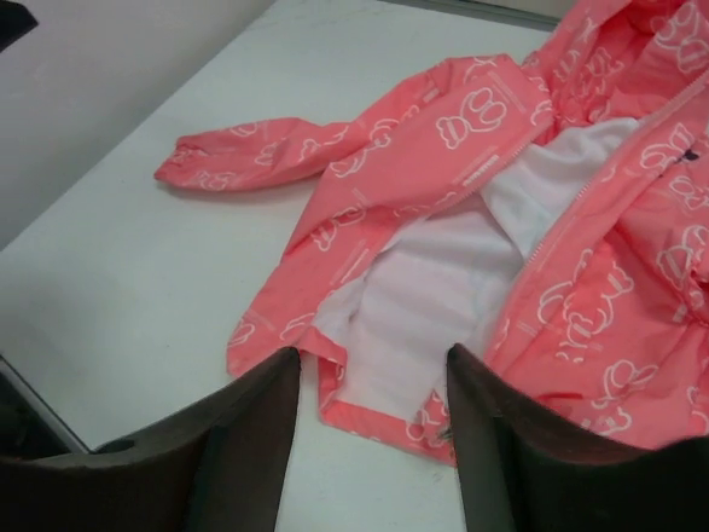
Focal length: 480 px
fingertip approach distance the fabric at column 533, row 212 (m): 0.24
